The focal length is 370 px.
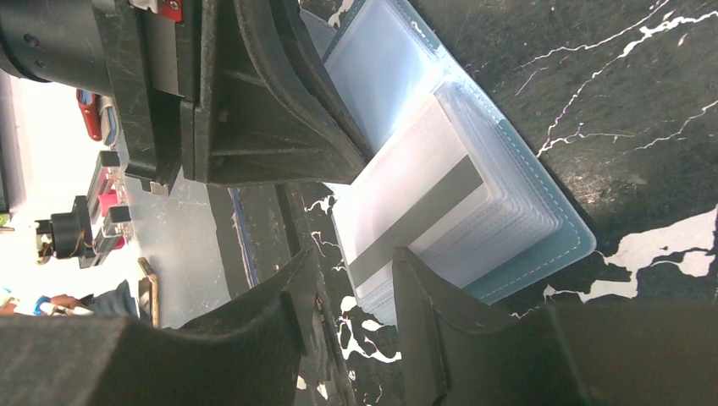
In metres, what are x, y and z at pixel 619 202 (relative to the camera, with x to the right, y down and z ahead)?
(0.085, -0.001, 0.120)

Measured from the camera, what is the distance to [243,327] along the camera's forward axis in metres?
0.07

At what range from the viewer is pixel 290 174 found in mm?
177

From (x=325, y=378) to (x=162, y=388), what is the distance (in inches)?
9.53

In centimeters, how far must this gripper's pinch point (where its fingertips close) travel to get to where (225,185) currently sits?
6.9

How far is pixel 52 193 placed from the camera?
5.894 feet

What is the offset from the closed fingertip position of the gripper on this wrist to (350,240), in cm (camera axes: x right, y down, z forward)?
(-0.2, -0.3, 3.0)

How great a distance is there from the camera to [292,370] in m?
0.09

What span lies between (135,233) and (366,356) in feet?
1.92

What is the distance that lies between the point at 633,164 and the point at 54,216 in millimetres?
1084

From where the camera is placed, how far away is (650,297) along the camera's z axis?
11.6 centimetres

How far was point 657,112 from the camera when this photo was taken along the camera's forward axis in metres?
0.11

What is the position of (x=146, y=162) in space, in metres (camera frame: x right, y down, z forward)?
(-0.080, -0.017, 0.137)

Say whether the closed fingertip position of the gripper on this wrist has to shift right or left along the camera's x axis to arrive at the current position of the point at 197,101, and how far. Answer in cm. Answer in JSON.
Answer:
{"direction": "left", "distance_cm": 5.3}

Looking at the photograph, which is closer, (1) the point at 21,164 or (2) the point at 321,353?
(2) the point at 321,353

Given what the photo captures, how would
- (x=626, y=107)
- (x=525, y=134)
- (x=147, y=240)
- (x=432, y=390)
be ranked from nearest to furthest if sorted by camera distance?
(x=432, y=390)
(x=626, y=107)
(x=525, y=134)
(x=147, y=240)

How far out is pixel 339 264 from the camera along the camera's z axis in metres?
0.23

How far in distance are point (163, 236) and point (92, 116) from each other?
327 mm

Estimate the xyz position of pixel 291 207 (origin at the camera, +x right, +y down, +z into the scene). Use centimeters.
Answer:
(-5.0, 0.1, 27.0)

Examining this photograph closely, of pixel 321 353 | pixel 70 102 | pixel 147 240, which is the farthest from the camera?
pixel 70 102

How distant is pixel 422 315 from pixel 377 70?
13.6 centimetres

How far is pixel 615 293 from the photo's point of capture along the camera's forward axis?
0.403ft

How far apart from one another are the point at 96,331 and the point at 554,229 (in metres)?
0.14

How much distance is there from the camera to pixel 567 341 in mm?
32

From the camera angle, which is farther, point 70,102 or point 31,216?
point 70,102

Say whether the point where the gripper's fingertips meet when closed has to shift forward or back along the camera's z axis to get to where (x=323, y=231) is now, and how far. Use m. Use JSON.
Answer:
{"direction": "forward", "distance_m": 0.090}

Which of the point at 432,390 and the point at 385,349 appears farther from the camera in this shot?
the point at 385,349
